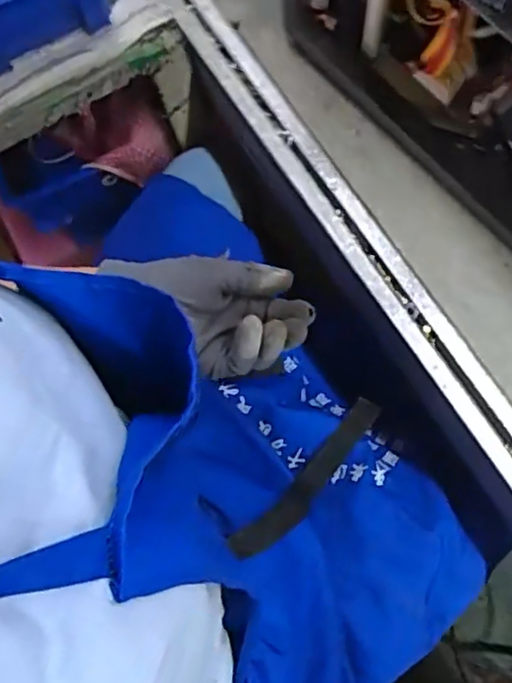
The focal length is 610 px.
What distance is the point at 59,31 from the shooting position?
0.545 meters

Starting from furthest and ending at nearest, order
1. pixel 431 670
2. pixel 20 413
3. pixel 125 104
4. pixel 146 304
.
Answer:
1. pixel 431 670
2. pixel 125 104
3. pixel 146 304
4. pixel 20 413

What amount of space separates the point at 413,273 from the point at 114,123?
1.424 feet

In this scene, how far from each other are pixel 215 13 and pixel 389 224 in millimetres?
276

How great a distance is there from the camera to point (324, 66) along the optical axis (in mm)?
549

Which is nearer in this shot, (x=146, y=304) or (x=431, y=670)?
(x=146, y=304)

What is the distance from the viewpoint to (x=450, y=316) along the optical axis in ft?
1.620

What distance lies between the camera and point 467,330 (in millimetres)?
489

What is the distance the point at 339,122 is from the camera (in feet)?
1.788

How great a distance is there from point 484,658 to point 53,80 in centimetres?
114.2

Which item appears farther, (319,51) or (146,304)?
(319,51)

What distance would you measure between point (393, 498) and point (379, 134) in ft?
1.075

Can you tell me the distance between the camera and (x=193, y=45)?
586 millimetres

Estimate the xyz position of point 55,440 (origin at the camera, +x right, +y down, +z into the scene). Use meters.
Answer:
(-0.079, 0.040, 0.250)

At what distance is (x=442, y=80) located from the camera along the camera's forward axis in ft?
1.686

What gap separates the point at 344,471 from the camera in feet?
1.882

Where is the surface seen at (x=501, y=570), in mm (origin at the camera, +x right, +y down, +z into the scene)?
(441, 411, 1075)

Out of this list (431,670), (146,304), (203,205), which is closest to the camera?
(146,304)

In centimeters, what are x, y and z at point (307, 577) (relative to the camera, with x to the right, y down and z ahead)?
(4.2, 19.1, 49.6)

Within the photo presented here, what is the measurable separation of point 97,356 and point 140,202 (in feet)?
1.134

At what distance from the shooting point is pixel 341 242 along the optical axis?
517 mm

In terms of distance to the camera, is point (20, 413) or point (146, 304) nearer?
point (20, 413)

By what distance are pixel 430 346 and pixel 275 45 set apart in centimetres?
31.4
